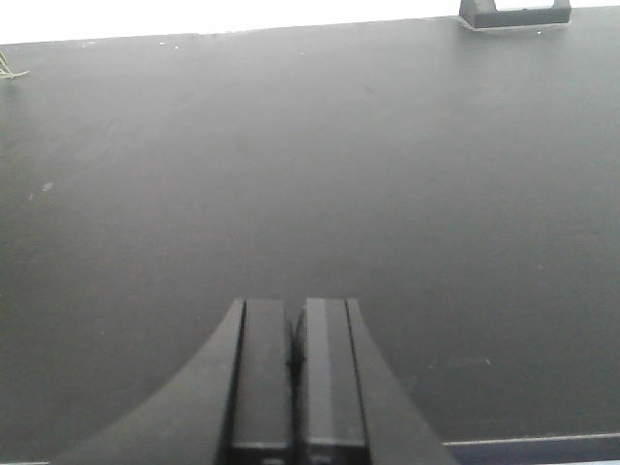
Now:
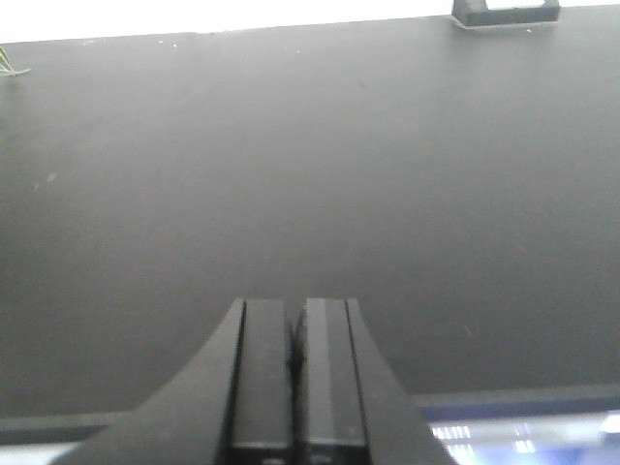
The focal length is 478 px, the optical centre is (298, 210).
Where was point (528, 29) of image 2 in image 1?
[538, 31]
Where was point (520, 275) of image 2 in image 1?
[539, 297]
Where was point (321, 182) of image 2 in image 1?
[327, 193]
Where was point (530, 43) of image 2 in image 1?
[540, 45]
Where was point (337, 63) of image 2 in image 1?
[342, 66]
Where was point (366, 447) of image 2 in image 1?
on the gripper
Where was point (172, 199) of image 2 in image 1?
[172, 210]
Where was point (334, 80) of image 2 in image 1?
[339, 84]
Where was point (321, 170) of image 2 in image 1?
[326, 181]
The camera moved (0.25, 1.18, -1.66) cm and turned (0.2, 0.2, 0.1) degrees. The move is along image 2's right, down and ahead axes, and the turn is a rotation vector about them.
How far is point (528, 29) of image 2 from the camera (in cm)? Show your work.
Same point in image 1: (538, 31)
Lens distortion: small
With the camera's turn undone = (538, 31) rotated by (-0.2, -0.2, -0.1) degrees = (535, 33)
Disparity in x = 535 − 528 = 7 px, too small to triangulate
Depth by eye ≈ 77.2 cm
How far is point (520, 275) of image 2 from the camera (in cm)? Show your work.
Same point in image 1: (539, 297)
Lens distortion: small
With the camera's turn undone = (539, 297) rotated by (-0.2, -0.2, -0.1) degrees = (537, 298)
Disparity in y = 298 − 275 = 23 px
Pixels from centre = 298 − 210 = 88 px
Depth = (focal length × move down − pixels from centre × move ahead) ÷ disparity = (478 × 1.18 − 88 × (-1.66)) ÷ 23 = (564.04 − (-146.08)) ÷ 23 = 710.12 ÷ 23 = 30.9 cm
